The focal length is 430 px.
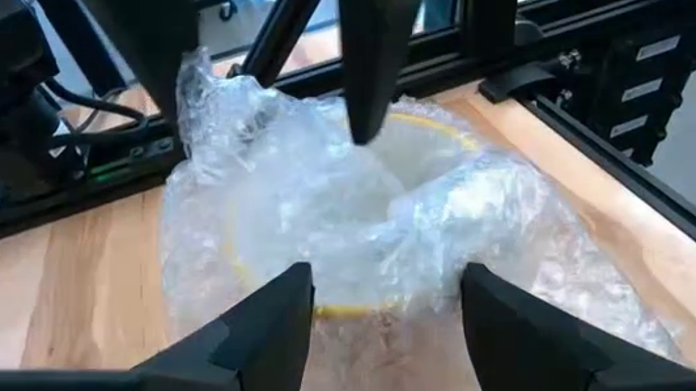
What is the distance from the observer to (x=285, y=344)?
75 mm

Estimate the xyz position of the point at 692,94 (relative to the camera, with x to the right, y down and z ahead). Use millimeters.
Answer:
(1186, -346, 1441)

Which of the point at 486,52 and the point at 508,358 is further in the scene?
the point at 486,52

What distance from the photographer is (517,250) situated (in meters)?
0.122

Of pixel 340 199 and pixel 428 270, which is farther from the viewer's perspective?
pixel 340 199

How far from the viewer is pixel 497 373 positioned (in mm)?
83

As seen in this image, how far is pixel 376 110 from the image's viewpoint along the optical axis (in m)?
0.112

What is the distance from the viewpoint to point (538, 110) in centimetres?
32.0

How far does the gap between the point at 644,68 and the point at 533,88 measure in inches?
5.96

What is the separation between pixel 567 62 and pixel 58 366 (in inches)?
17.60

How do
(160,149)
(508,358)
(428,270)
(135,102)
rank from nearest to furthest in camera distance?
(508,358), (428,270), (160,149), (135,102)

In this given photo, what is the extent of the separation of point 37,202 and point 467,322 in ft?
1.041

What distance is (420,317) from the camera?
10.9 centimetres

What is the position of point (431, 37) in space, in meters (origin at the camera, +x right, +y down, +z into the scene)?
(0.073, -0.138, 0.373)

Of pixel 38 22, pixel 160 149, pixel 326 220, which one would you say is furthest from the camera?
pixel 160 149

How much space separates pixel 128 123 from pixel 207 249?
0.242 m

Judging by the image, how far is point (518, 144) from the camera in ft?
0.978

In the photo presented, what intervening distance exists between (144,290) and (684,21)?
1.636 ft

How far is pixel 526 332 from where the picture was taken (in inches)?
2.83

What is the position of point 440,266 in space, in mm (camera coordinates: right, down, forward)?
(24, 19, 110)

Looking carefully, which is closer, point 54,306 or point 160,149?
point 54,306

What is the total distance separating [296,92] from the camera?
361 mm

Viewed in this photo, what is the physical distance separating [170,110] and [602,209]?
236 millimetres
